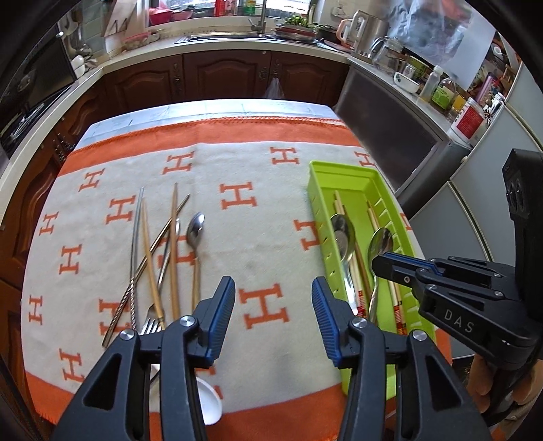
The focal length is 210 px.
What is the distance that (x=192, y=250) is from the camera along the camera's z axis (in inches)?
9.04

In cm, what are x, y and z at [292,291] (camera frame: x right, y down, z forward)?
(2.3, 6.8, 22.3)

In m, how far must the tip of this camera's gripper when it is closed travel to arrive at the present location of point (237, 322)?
0.095

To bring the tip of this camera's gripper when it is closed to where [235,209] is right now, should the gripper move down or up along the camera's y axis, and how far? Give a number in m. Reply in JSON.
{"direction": "up", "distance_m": 0.061}

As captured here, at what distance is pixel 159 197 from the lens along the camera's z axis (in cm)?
25.9

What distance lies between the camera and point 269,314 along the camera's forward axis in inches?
8.10

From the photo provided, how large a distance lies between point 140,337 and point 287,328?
0.530ft

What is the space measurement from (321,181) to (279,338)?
221 mm

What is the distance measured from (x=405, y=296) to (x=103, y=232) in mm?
413

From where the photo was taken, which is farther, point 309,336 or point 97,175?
point 97,175

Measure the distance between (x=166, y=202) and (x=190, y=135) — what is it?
0.516 ft

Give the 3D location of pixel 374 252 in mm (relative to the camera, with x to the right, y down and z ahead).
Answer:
(131, 28, 241)

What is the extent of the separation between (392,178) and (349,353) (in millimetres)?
773

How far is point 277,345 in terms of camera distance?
0.624ft

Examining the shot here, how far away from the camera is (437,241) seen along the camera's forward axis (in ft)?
1.690

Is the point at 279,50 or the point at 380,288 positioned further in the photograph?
the point at 279,50

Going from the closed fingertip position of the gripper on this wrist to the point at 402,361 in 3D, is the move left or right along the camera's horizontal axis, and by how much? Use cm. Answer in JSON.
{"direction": "right", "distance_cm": 5.5}

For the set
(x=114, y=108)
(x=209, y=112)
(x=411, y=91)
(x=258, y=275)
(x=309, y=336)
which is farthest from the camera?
(x=114, y=108)

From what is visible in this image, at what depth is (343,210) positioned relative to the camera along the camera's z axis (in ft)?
0.921

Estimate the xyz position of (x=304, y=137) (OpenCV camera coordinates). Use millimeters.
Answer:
(66, -181, 376)

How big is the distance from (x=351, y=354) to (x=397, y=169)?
763mm

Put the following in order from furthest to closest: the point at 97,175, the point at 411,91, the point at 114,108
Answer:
the point at 114,108, the point at 411,91, the point at 97,175

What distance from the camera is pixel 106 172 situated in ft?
0.886

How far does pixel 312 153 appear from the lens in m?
0.352

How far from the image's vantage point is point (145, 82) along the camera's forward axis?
577 mm

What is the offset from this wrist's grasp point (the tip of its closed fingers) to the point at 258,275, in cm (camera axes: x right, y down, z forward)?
(-1.3, 1.5, 9.7)

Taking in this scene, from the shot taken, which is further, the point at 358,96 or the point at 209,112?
the point at 358,96
